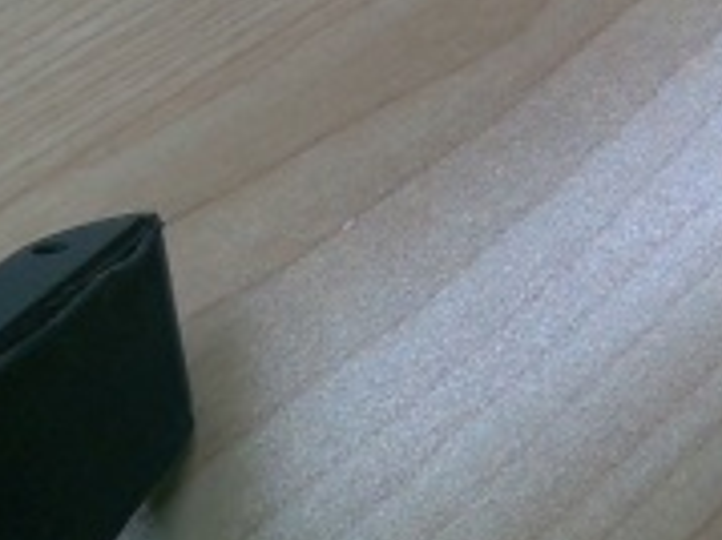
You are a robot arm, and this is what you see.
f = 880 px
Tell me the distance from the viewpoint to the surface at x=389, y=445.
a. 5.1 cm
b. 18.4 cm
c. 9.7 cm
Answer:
c. 9.7 cm
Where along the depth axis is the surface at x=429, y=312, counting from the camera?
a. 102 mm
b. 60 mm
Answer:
a. 102 mm
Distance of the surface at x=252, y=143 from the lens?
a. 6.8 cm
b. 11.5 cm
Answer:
b. 11.5 cm
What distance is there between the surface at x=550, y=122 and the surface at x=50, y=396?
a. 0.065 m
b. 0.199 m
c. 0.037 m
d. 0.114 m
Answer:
a. 0.065 m
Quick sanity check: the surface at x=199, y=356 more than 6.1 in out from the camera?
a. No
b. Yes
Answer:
a. No
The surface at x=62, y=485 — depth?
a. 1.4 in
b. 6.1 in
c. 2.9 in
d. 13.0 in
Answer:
c. 2.9 in
